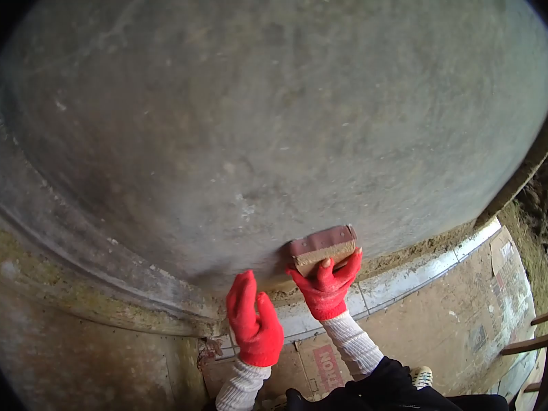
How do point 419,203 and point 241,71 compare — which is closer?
point 241,71

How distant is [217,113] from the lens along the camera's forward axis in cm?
12.8

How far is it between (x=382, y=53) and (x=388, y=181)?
163 mm

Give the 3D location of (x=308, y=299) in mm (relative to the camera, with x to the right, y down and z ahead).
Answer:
(60, 165, 340)

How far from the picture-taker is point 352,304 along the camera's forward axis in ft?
1.709

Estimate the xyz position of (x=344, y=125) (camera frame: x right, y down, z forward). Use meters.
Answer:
(0.057, -0.066, 0.155)

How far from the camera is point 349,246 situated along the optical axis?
0.277 meters

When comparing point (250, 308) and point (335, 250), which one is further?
point (335, 250)

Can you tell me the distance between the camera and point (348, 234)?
286 mm

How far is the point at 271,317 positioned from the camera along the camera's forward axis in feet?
0.834

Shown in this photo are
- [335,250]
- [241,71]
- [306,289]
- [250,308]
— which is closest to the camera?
[241,71]

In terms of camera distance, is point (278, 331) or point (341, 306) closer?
point (278, 331)

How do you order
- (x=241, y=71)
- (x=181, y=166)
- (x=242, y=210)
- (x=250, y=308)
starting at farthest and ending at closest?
1. (x=250, y=308)
2. (x=242, y=210)
3. (x=181, y=166)
4. (x=241, y=71)

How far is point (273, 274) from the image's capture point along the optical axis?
42.3 cm

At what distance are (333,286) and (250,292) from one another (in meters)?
0.142

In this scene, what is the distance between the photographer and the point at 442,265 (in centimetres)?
51.5

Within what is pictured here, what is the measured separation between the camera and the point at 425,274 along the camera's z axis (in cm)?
51.7

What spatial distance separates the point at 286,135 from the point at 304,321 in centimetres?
52.2

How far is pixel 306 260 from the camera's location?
284 mm

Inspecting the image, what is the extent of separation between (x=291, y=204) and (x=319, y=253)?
0.097 metres

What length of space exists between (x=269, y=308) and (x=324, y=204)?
0.155 metres

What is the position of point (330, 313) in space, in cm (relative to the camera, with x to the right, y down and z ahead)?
(10.0, 19.2, 33.2)

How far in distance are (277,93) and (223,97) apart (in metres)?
0.035
